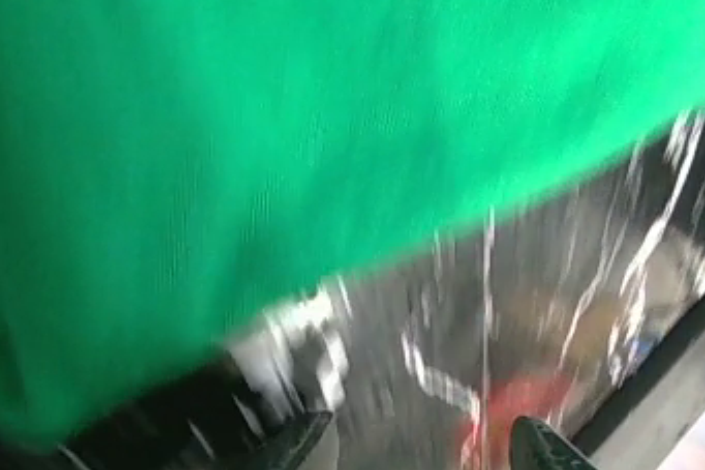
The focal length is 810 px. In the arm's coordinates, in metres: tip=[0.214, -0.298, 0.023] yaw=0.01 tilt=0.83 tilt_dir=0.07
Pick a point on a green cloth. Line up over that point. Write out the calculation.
Green cloth: pixel (207, 67)
Spot straight below the gripper: (354, 391)
Gap right in the image ~ -0.019 m
Gap up in the image ~ 0.076 m
Image right, in the arm's axes = (cos(yaw), sin(yaw)) = (cos(0.01), sin(0.01)) = (1.000, 0.010)
Image up, in the arm's axes = (-sin(yaw), cos(yaw)) = (-0.010, 1.000)
Move = gap right * image right + gap up * image up = -0.019 * (1.000, 0.010) + 0.076 * (-0.010, 1.000) = (-0.020, 0.076) m
New position = tip + move = (0.214, -0.298) + (-0.020, 0.076) = (0.194, -0.222) m
Distance to move = sqrt((-0.020)**2 + 0.076**2) = 0.079 m
Lined up to begin with (within 0.02 m)? 0.079 >= 0.02, so no
